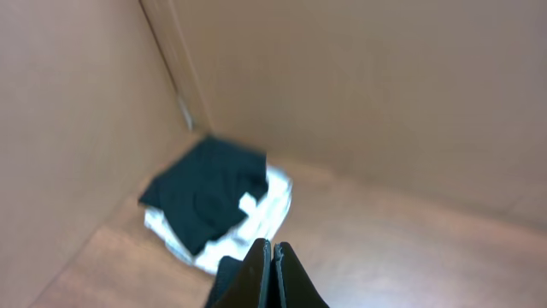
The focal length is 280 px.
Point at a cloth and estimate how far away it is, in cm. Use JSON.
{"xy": [197, 192], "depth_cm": 58.9}
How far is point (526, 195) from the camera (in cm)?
61.8
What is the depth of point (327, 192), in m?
0.753
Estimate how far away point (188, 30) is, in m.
0.595
